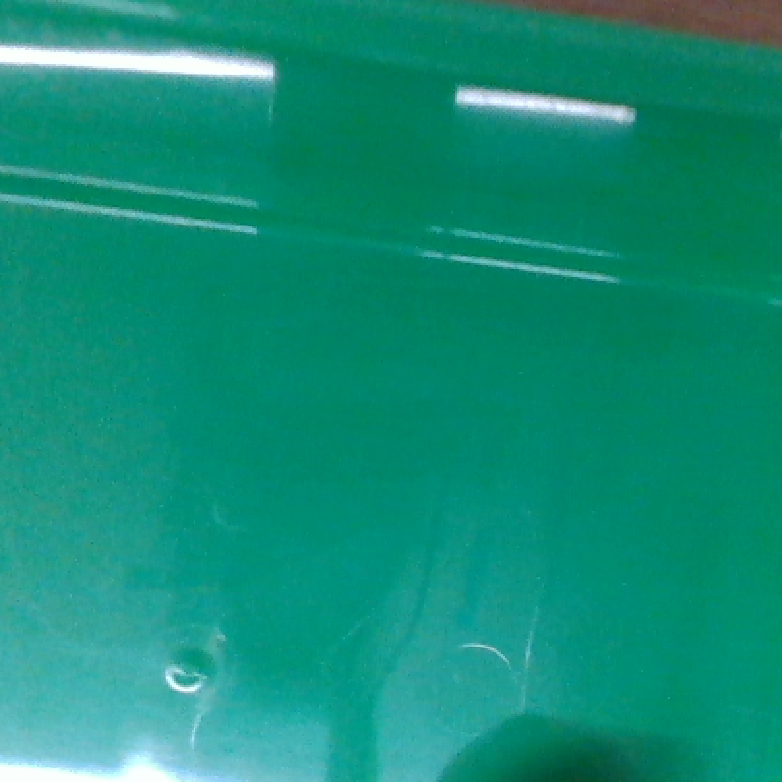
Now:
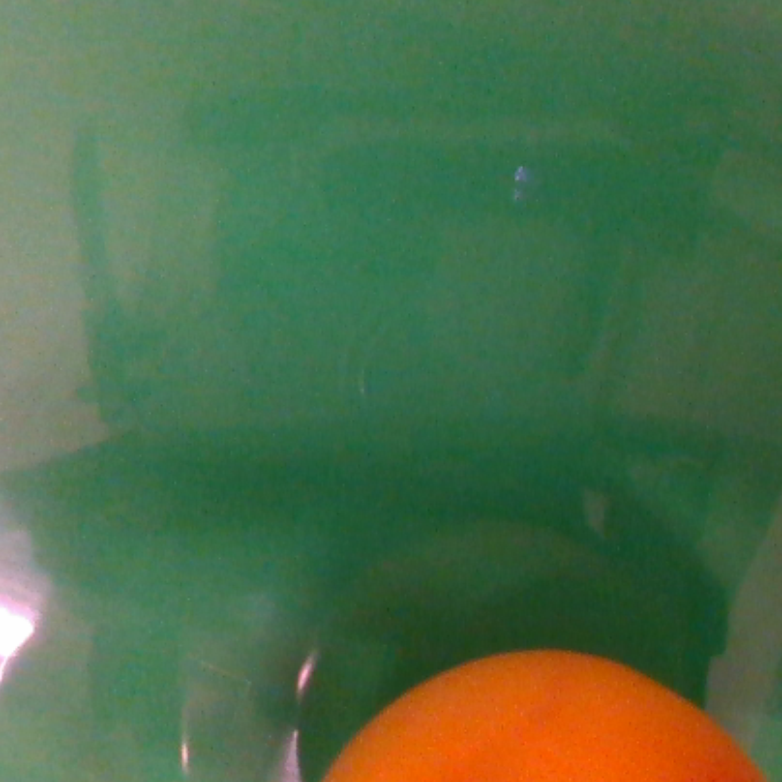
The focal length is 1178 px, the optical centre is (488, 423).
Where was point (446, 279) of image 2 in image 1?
[471, 644]
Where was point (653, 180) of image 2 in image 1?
[561, 581]
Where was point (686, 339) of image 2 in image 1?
[591, 650]
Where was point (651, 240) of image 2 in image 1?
[565, 608]
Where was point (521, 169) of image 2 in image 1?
[498, 587]
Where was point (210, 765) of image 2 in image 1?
out of view
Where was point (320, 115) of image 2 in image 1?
[402, 582]
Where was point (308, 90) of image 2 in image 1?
[395, 573]
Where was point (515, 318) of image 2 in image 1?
[507, 655]
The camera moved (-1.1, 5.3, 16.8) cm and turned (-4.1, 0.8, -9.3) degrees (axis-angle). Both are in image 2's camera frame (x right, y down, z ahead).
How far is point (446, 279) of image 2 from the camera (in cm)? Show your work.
Match in image 1: (471, 644)
Lens distortion: small
With the camera's turn undone = (471, 644) rotated by (4.1, -0.8, 9.3) degrees = (427, 551)
Disparity in y = 551 - 279 = 272 px
Pixels from centre = 551 - 423 = 128 px
Depth = (focal length * move down - pixels from centre * move ahead) / disparity = (1178 * 5.3 - 128 * 16.8) / 272 = (6243.4 - 2150.4) / 272 = 4093 / 272 = 15.0 cm
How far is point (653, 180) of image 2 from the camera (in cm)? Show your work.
Match in image 1: (561, 581)
Lens distortion: small
With the camera's turn undone = (561, 581) rotated by (4.1, -0.8, 9.3) degrees = (525, 504)
Disparity in y = 504 - 180 = 324 px
Pixels from centre = 504 - 423 = 81 px
Depth = (focal length * move down - pixels from centre * move ahead) / disparity = (1178 * 5.3 - 81 * 16.8) / 324 = (6243.4 - 1360.8) / 324 = 4882.6 / 324 = 15.1 cm
